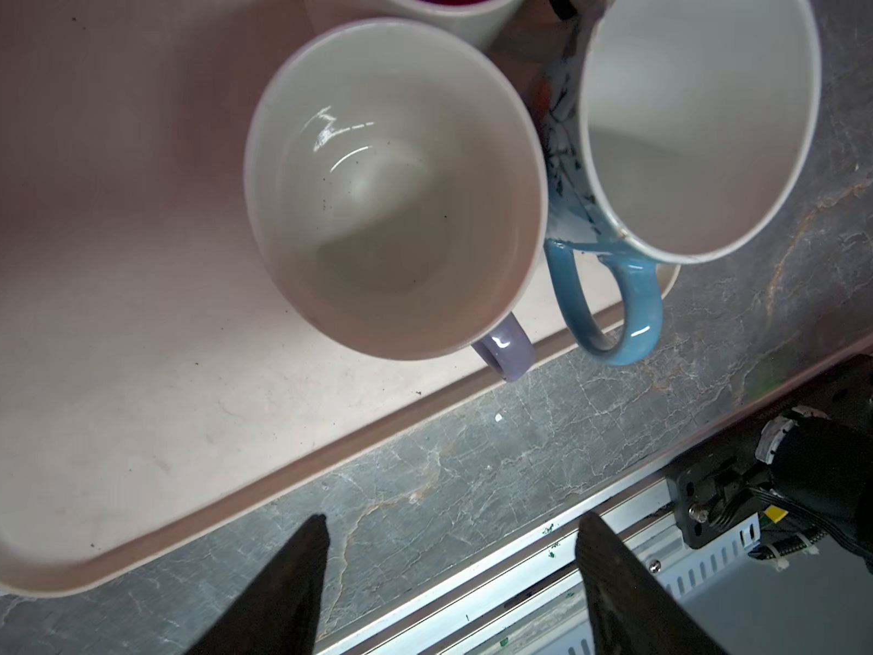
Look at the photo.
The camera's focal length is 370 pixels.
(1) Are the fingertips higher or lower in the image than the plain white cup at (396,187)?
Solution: lower
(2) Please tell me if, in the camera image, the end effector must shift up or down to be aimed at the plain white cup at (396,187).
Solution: up
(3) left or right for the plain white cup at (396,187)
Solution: left
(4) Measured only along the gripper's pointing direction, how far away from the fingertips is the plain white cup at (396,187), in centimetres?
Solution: 10.9
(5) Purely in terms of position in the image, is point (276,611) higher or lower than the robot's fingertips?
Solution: lower
